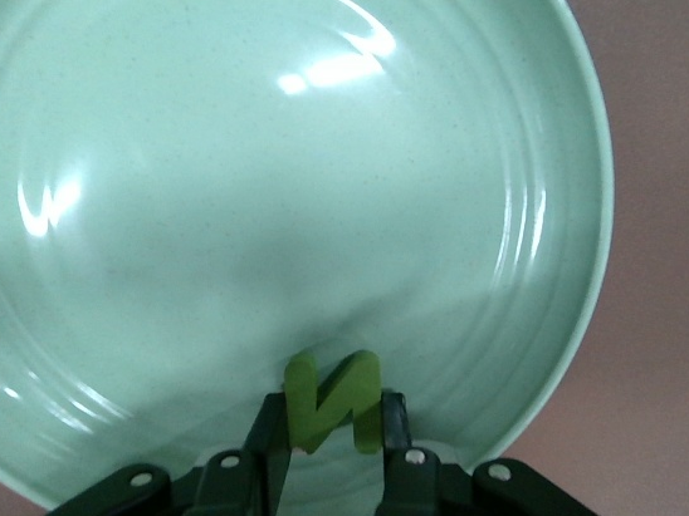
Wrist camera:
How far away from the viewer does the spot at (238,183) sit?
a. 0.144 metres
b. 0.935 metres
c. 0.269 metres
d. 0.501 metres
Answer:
a.
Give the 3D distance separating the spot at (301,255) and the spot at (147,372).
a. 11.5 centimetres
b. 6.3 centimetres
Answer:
b.
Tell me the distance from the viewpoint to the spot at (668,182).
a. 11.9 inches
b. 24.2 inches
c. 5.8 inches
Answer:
c.
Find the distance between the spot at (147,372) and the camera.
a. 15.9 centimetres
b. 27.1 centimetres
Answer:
a.
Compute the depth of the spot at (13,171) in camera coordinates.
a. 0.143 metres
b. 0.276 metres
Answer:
a.
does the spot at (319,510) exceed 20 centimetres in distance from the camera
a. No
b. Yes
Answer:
a.
